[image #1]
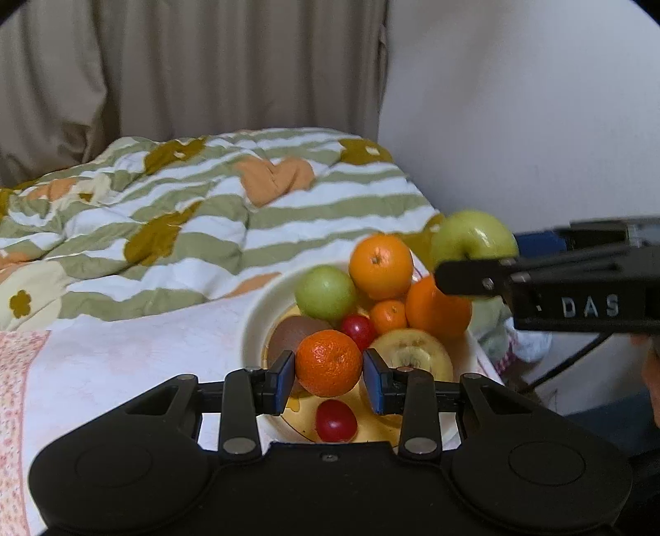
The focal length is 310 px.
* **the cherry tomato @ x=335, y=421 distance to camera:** 0.203 m
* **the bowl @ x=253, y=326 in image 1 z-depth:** 0.250 m
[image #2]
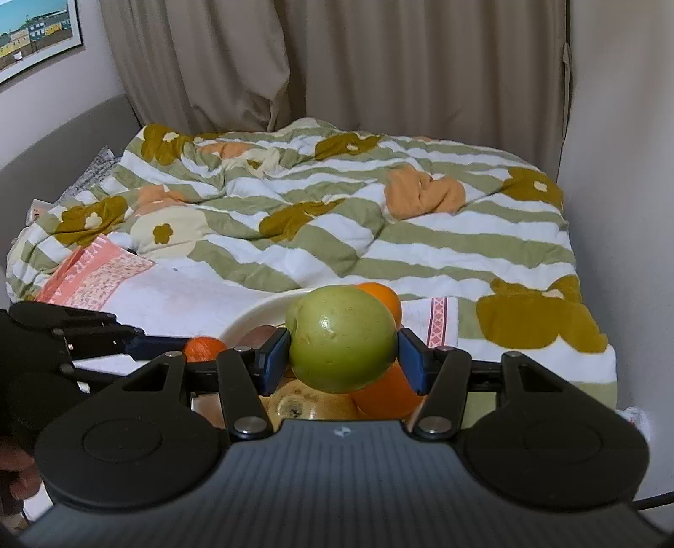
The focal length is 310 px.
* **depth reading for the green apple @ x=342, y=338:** 0.118 m
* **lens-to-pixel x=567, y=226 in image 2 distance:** 0.660 m
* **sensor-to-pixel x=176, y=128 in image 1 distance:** 1.061 m
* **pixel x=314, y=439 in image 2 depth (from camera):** 0.054 m
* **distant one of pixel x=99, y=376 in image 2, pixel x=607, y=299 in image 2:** pixel x=607, y=299 in image 2
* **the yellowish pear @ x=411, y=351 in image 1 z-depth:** 0.204 m
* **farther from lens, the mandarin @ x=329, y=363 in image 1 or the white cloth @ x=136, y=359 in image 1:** the white cloth
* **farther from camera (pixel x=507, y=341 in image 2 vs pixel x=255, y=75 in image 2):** pixel x=255, y=75 in image 2
